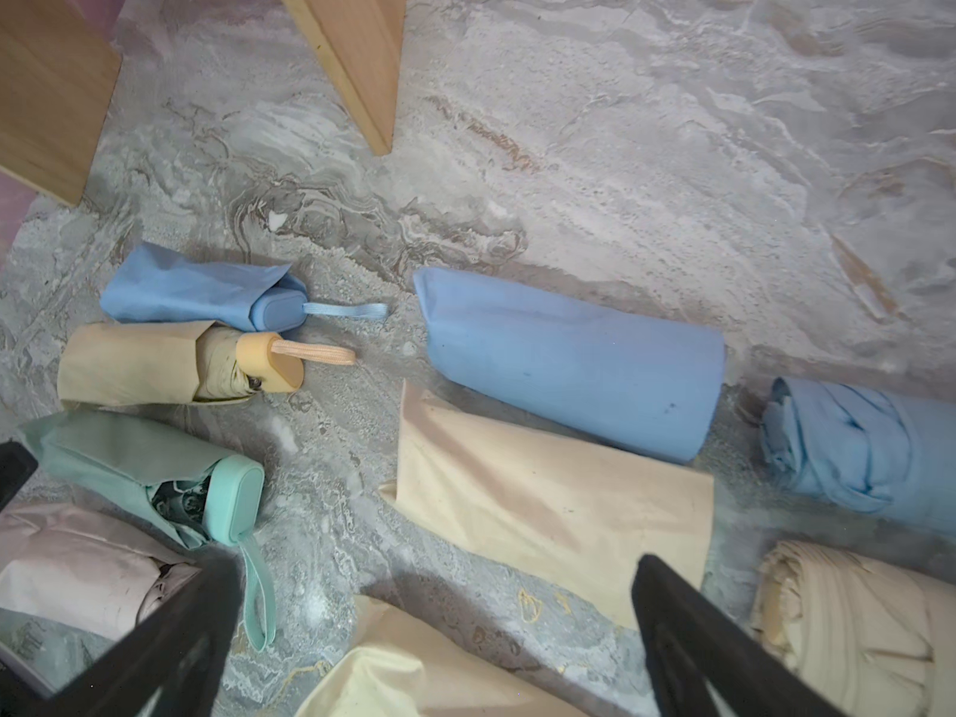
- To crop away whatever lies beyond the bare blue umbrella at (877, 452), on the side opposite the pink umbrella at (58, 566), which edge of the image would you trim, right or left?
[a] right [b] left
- a
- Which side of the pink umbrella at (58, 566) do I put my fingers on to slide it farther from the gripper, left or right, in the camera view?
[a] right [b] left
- a
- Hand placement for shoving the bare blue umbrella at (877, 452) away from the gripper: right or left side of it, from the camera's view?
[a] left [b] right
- a
